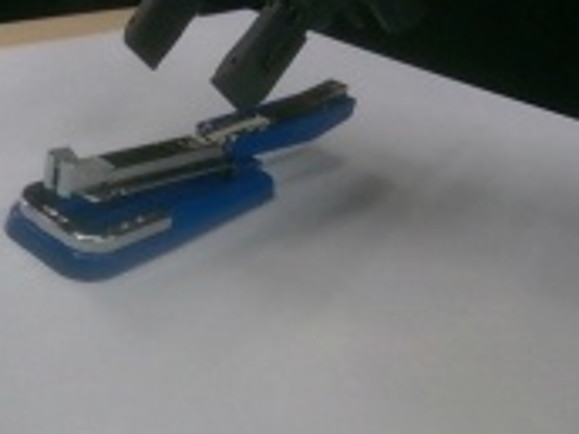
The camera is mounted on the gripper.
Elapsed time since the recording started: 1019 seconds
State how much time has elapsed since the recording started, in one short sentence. 1019 seconds have elapsed since the recording started.
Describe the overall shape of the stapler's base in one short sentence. The base is long and narrow with a rounded front end.
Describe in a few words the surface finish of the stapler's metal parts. shiny and reflective
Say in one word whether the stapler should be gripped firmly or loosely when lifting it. Firmly
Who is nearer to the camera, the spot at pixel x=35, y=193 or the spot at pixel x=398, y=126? Going with the spot at pixel x=35, y=193.
